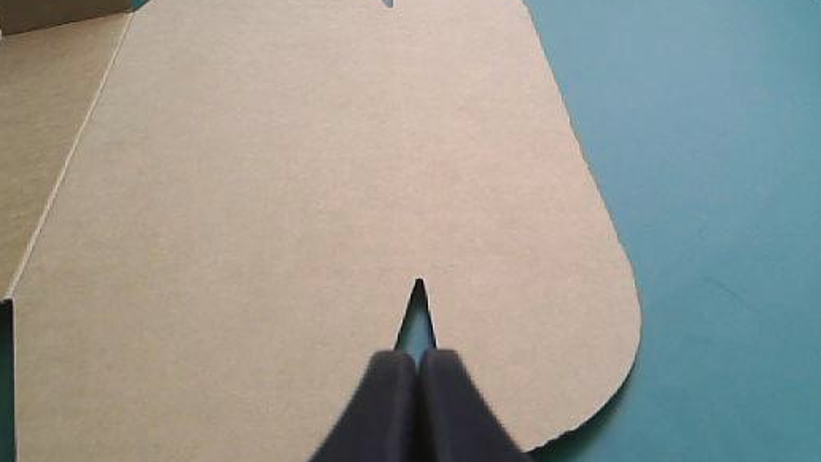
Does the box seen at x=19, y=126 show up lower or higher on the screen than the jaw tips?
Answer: higher
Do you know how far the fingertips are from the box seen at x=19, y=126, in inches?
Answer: 16.0
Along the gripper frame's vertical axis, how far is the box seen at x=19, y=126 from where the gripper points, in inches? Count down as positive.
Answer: 1.9
